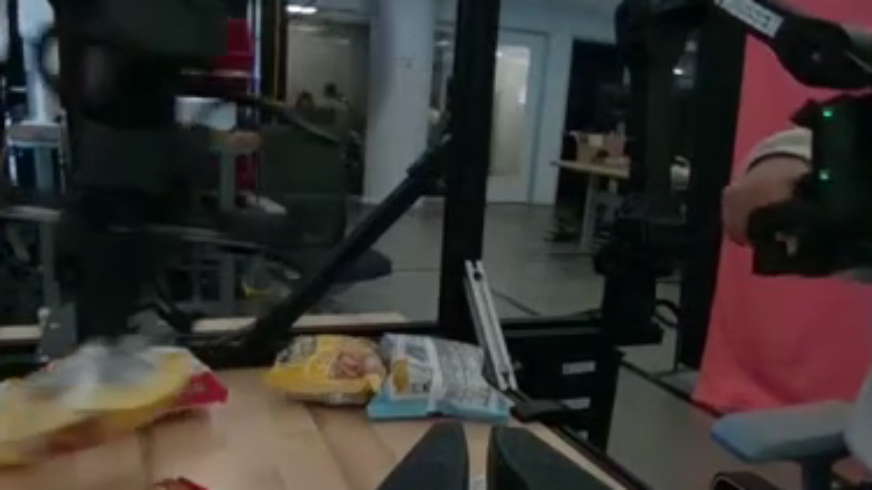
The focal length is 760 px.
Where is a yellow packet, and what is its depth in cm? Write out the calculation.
Location: (329, 370)
Opposite edges: (273, 369), (384, 369)
Apparent span = 384 - 273 = 111 px
True span ≈ 10.3 cm
Distance = focal length × true span / apparent span = 760 × 10.3 / 111 = 70.5 cm
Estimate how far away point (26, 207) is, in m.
0.425
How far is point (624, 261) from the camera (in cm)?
93.6
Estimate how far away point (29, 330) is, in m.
0.832
